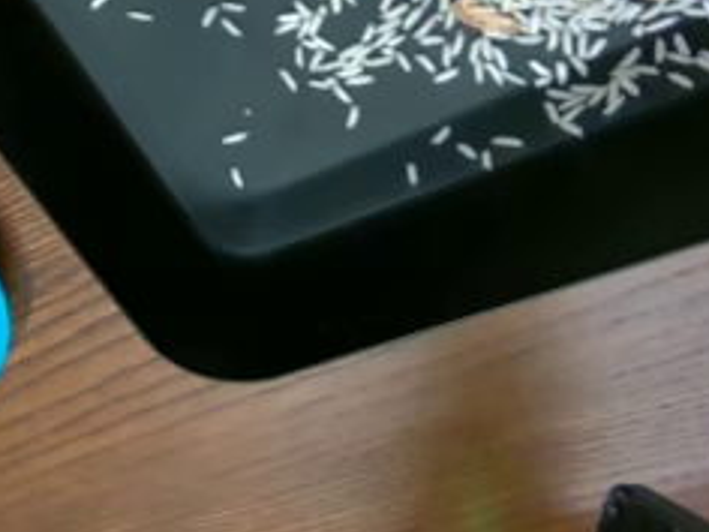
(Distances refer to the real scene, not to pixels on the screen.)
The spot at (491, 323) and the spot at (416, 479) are 7.4 cm apart.
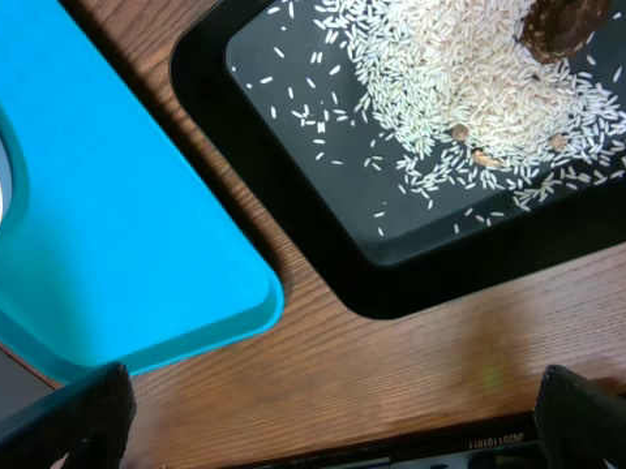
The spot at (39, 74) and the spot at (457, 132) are 24.3 cm apart.
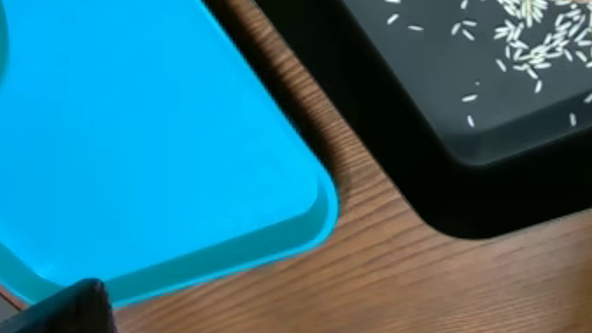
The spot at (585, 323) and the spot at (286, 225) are 18.6 cm apart.
